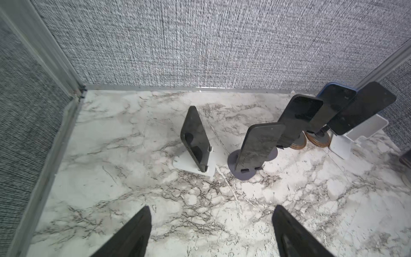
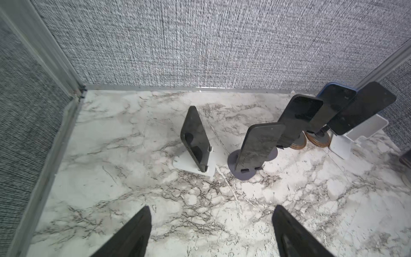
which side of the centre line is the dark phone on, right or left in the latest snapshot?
right
